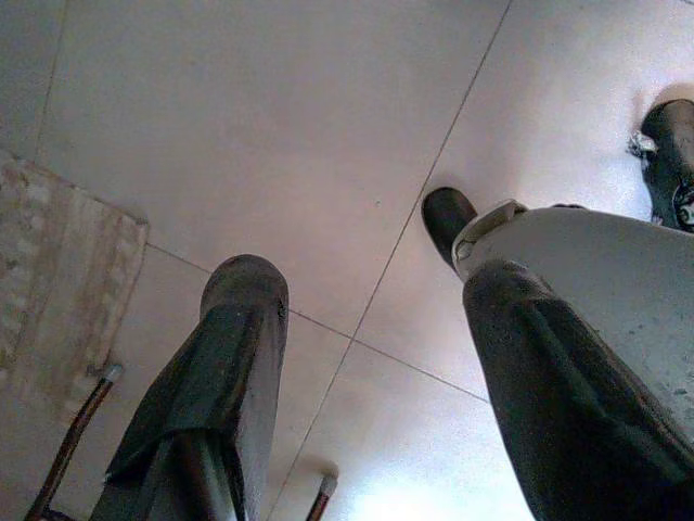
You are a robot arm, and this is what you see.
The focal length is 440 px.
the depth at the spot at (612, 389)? 2.4 inches
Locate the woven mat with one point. (53, 283)
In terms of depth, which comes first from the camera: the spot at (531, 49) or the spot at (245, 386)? The spot at (245, 386)
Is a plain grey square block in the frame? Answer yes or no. No
